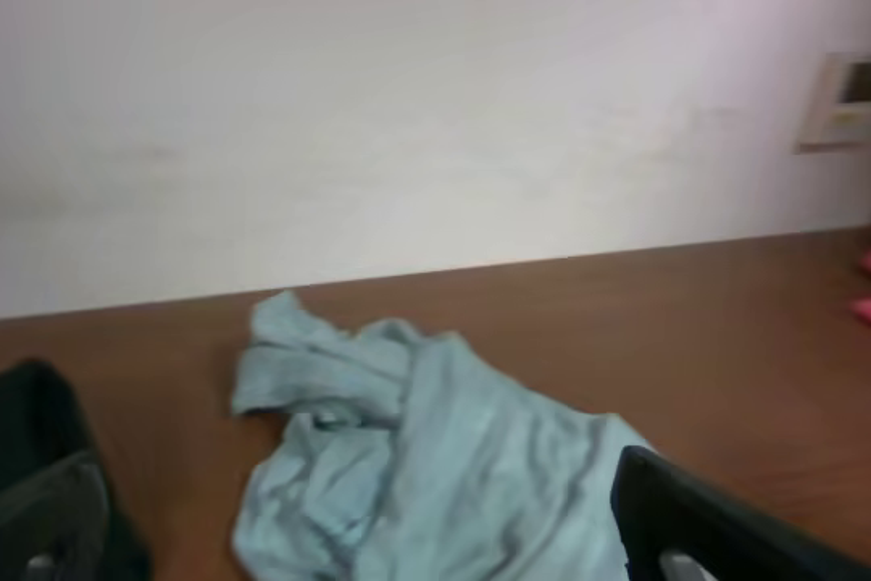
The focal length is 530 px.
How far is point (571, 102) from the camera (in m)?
0.64
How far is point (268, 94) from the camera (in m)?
0.55
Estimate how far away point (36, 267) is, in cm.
56.6
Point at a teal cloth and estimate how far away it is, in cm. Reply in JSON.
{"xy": [434, 478], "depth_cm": 31.4}
